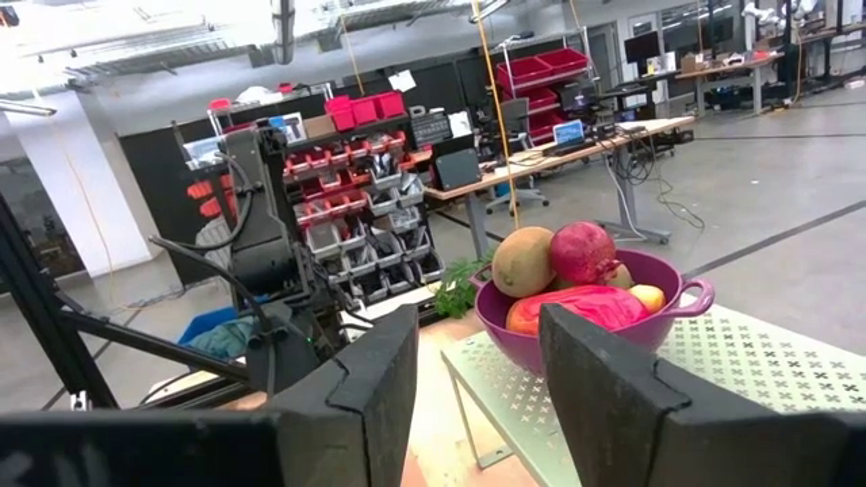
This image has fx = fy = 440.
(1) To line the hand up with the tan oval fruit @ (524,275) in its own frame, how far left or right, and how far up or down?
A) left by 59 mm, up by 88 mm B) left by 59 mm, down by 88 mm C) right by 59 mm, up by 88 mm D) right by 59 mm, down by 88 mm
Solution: D)
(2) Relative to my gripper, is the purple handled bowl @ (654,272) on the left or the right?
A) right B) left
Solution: A)
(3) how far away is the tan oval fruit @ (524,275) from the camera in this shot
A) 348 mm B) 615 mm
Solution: A)
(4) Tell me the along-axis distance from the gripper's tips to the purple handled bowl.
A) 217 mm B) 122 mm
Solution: A)
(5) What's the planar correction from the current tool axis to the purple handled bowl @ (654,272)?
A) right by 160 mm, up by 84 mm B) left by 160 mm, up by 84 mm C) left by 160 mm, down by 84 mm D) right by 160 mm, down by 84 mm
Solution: D)
